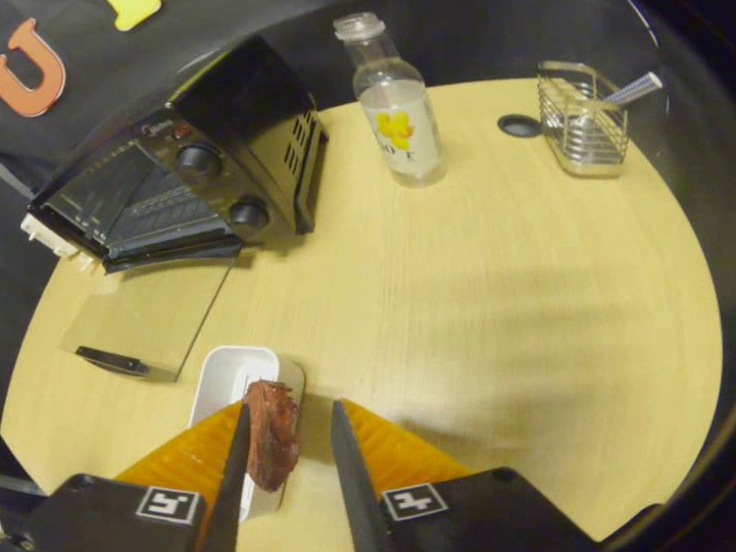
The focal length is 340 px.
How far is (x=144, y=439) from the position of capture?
0.238 metres

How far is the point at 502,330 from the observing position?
22.9cm

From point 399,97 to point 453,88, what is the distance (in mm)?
298

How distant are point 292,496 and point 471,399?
151mm

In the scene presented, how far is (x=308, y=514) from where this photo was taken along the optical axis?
175mm

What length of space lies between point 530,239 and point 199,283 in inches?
13.77

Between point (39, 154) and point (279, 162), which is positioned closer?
point (279, 162)

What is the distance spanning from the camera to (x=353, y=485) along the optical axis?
86 millimetres

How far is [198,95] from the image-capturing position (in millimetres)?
189

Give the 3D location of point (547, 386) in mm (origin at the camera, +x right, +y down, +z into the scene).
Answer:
(133, 84, 195)

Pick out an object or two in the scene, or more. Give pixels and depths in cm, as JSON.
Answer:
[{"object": "food", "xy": [273, 435], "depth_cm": 12.8}, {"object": "white dish", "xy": [230, 379], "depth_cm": 23.3}]

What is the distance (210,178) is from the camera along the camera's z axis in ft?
0.751

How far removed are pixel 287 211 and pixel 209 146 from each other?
105mm

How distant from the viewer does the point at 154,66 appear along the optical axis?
16.03 inches

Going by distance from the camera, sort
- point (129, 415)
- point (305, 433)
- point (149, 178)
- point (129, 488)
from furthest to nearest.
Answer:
point (149, 178) → point (129, 415) → point (305, 433) → point (129, 488)

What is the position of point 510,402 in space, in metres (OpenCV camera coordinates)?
(0.104, 0.095, 0.197)

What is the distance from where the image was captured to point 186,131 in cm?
18.8

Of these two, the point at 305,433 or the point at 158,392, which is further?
the point at 158,392
